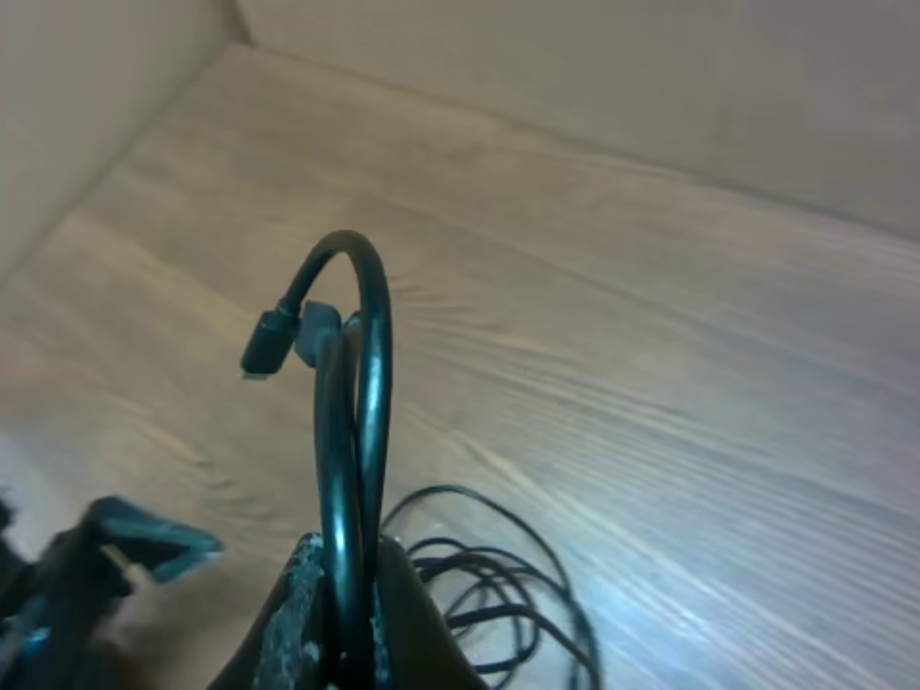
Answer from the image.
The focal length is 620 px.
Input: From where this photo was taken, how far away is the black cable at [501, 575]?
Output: Approximately 0.529 meters.
